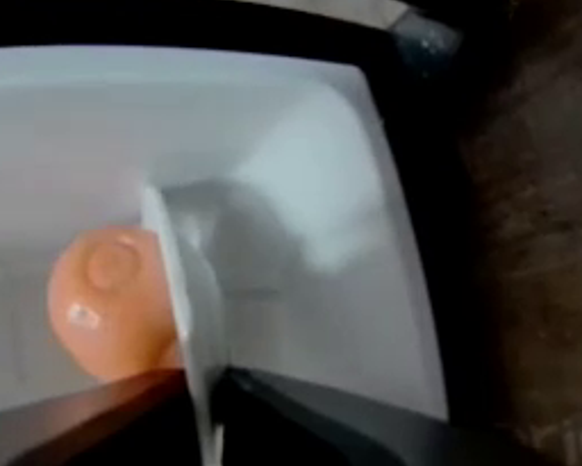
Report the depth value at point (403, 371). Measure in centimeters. 9.6 cm or so.
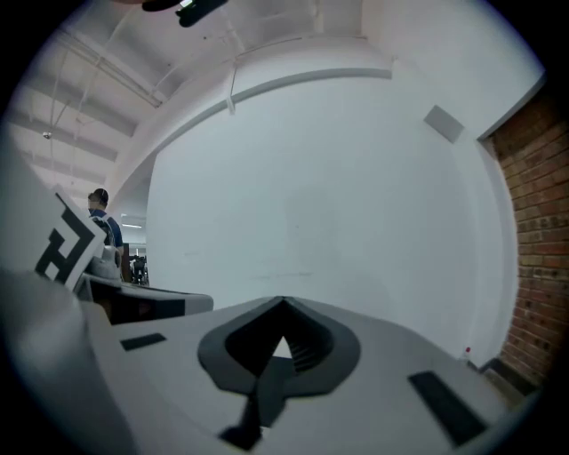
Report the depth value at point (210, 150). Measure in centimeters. 75.1 cm or so.
